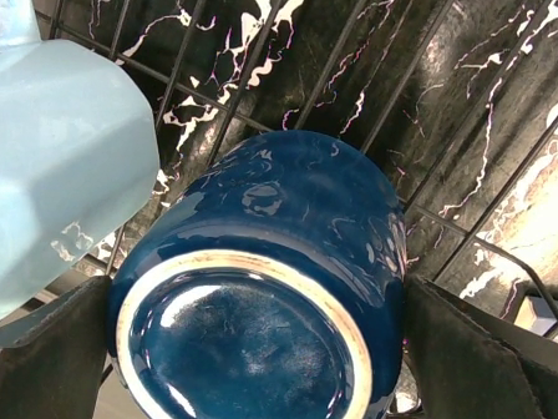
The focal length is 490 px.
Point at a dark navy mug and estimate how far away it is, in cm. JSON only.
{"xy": [257, 299], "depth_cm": 12.1}
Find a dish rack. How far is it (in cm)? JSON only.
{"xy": [229, 120], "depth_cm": 21.5}
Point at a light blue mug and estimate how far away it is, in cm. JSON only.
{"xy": [8, 154], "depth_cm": 12.4}
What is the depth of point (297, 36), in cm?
19.5
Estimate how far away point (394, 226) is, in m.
0.156
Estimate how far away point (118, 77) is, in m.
0.185
